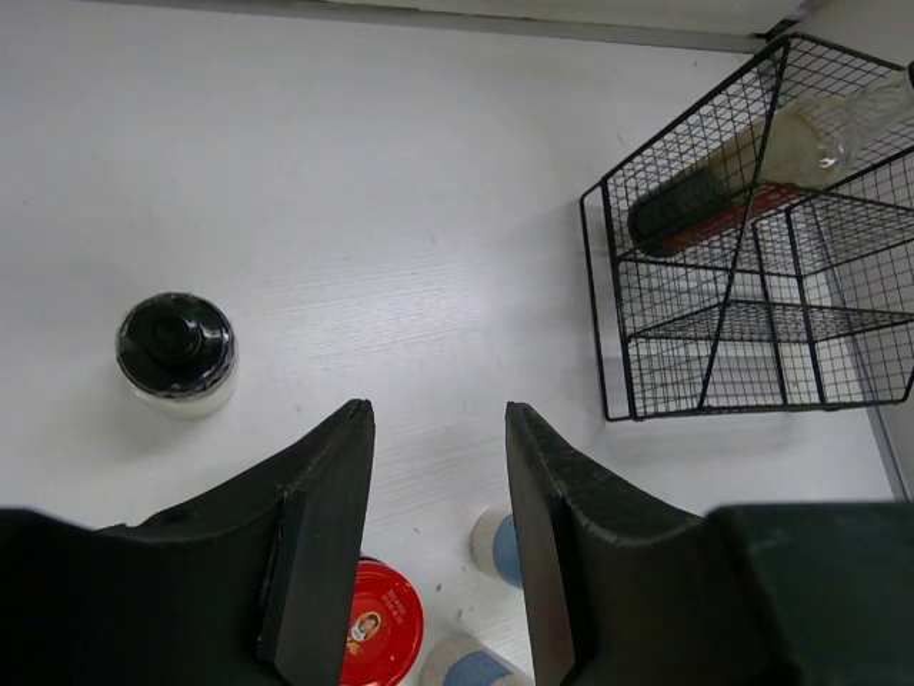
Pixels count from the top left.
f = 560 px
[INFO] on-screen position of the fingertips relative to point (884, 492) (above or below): above
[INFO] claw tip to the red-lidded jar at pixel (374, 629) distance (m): 0.181
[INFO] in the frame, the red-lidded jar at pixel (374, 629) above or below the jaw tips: below
